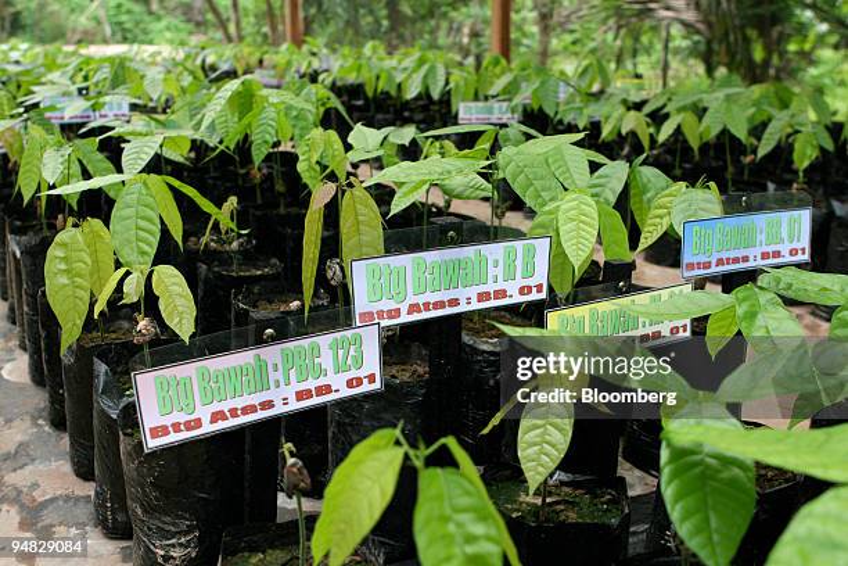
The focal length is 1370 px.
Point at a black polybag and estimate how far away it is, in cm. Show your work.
Location: (110, 439)
Endpoints: (110, 346), (111, 537)
Size in the image = √((111 − 110)² + (537 − 346)²) = 191 px
True size ≈ 21.2 cm
Depth = focal length × true size / size in the image = 1370 × 21.2 / 191 = 152.1 cm
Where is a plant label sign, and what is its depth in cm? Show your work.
Location: (255, 383)
Endpoints: (139, 414), (380, 353)
Size in the image = √((380 − 139)² + (414 − 353)²) = 249 px
True size ≈ 22.5 cm
Depth = focal length × true size / size in the image = 1370 × 22.5 / 249 = 123.8 cm
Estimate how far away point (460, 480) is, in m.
0.86
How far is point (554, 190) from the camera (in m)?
1.35
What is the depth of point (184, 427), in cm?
120.6
